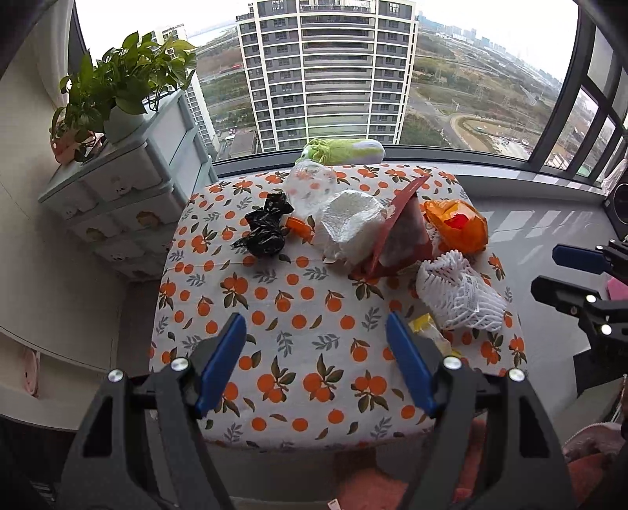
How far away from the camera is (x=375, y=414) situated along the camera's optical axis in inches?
10.34

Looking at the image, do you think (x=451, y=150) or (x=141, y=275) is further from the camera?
(x=451, y=150)

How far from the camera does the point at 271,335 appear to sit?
328mm

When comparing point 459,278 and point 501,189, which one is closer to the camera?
point 459,278

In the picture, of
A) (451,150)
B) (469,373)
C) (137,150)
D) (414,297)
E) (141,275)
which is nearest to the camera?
(469,373)

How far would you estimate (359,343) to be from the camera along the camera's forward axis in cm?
31.5

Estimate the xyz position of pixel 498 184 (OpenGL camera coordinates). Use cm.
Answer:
(122.4, 47.1, -121.5)

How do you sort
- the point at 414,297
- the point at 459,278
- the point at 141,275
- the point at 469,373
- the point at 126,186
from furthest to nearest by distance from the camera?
the point at 141,275, the point at 126,186, the point at 414,297, the point at 459,278, the point at 469,373

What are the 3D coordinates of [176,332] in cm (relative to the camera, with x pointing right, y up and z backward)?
(-22.2, -12.5, -32.6)

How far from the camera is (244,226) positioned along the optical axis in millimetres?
425

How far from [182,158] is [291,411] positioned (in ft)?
2.625

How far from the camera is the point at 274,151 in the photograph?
1200 millimetres

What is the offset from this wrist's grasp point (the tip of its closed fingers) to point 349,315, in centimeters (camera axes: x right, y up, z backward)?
(5.0, -5.2, -20.6)

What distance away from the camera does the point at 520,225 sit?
1.202m

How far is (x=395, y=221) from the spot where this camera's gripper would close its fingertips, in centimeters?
19.0

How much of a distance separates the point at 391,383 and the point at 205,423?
0.273 m

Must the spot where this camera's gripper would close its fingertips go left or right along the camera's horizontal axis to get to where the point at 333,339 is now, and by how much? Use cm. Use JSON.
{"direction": "right", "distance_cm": 2.6}

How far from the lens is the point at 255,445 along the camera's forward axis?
0.820 ft

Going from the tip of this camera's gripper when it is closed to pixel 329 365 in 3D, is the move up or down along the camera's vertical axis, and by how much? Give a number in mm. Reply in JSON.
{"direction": "down", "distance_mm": 114}

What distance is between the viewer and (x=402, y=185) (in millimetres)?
469

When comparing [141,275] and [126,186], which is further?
[141,275]

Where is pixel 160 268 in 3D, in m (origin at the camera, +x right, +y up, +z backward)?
(-0.726, -0.061, -0.964)

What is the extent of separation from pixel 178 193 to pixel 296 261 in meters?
0.518

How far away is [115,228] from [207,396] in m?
0.979

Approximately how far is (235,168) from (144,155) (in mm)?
724

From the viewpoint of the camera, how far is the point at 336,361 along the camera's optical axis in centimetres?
30.3

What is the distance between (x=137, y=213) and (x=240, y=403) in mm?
712
